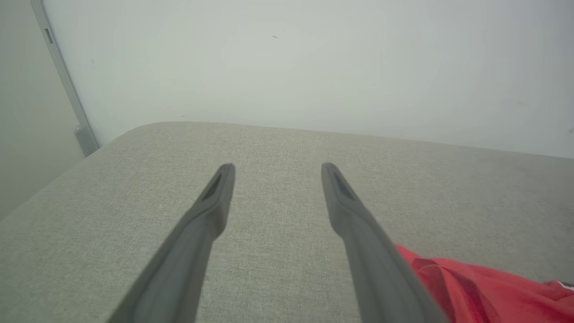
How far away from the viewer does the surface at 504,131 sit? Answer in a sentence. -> The surface at 504,131 has a depth from the camera of 23.1 inches.
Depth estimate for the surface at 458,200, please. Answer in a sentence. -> The surface at 458,200 lies at roughly 11.2 inches from the camera.
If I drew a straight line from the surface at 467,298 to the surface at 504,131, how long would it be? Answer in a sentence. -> The estimated distance from the surface at 504,131 to the surface at 467,298 is 25.5 inches.
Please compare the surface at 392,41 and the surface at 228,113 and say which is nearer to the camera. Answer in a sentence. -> Weighing the surface at 392,41 against the surface at 228,113 for camera distance, the nearer is the surface at 392,41.
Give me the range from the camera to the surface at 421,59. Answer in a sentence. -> The distance between the lens and the surface at 421,59 is 20.5 inches.
